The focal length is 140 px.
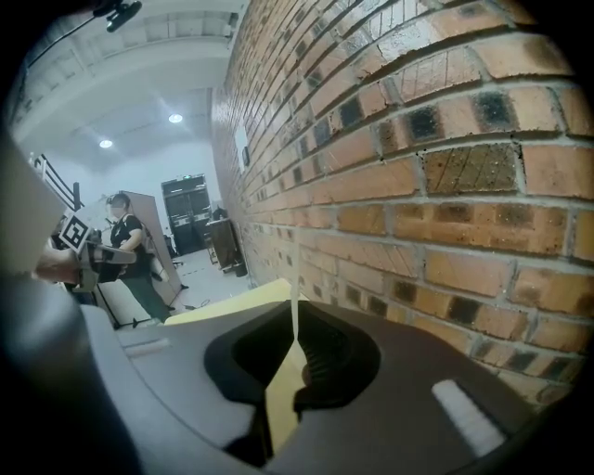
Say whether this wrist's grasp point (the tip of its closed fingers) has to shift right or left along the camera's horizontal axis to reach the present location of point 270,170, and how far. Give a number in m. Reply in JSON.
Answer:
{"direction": "left", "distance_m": 0.095}

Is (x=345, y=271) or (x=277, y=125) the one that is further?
(x=277, y=125)

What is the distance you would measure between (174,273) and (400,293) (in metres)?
3.186

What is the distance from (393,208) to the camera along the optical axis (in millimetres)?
181

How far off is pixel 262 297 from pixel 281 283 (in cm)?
12.5

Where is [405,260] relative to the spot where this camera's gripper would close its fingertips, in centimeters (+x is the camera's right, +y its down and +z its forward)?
(17.0, -1.2, 7.5)

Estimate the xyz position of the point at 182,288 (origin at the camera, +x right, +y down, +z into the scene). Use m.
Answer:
(-2.248, 1.082, 2.175)

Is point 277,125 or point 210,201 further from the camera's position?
point 210,201

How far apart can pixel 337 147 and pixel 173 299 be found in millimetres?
2928

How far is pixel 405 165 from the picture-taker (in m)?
0.147

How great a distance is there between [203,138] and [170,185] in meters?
2.109

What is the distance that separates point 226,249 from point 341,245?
2.700 meters

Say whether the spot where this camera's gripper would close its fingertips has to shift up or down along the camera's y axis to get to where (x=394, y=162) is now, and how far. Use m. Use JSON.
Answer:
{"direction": "up", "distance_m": 0.150}

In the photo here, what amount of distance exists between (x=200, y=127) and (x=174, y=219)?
357.4 cm

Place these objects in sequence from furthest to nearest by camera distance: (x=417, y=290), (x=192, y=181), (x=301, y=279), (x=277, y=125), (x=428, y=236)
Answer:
(x=192, y=181) → (x=301, y=279) → (x=277, y=125) → (x=417, y=290) → (x=428, y=236)

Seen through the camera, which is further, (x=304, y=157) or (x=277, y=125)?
(x=277, y=125)

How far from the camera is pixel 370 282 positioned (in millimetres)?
249

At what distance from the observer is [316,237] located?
36.9 cm

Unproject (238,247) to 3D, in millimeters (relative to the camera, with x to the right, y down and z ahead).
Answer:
(-1142, 267, 2597)

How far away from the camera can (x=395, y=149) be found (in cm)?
15.0

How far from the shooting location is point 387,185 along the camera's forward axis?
7.00 inches

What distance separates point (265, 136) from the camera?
0.455 metres

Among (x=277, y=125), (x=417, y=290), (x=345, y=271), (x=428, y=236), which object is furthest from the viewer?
(x=277, y=125)

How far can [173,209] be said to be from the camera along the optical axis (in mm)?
4069

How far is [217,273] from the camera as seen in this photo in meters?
2.767

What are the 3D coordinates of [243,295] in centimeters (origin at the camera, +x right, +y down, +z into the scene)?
(-25.5, 29.1, 60.4)

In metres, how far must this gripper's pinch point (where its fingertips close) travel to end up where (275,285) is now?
0.599
